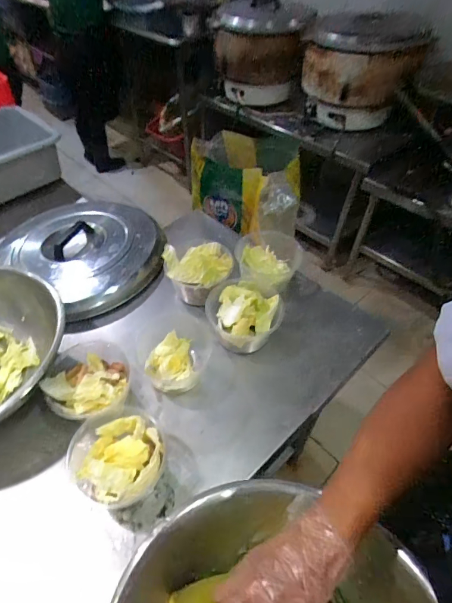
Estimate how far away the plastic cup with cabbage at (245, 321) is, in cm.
74.1
